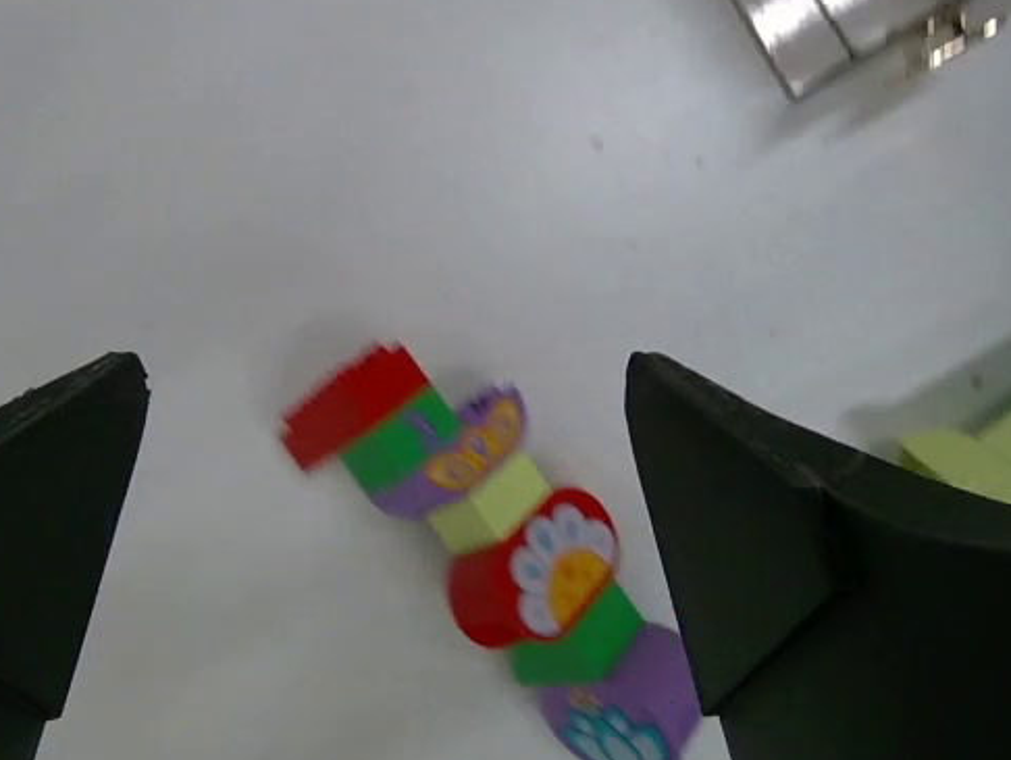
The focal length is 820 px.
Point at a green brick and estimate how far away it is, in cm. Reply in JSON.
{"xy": [585, 654], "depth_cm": 28.5}
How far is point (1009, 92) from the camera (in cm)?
31.4
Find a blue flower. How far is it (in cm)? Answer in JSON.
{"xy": [604, 738], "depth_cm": 29.2}
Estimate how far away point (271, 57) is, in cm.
35.1
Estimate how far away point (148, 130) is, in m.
0.357
